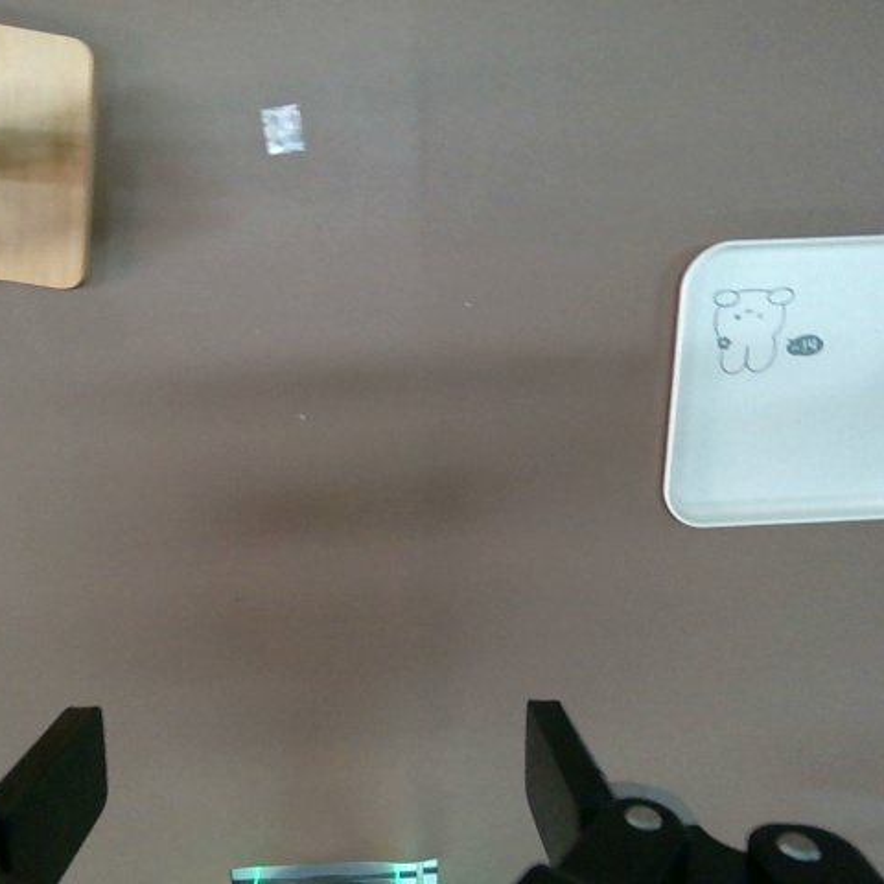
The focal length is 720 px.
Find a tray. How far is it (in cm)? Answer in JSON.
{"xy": [811, 348], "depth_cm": 53.0}
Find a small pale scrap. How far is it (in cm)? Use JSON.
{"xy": [282, 120], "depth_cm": 47.5}
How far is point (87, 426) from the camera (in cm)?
53.2
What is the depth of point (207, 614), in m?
0.581
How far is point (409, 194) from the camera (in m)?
0.491
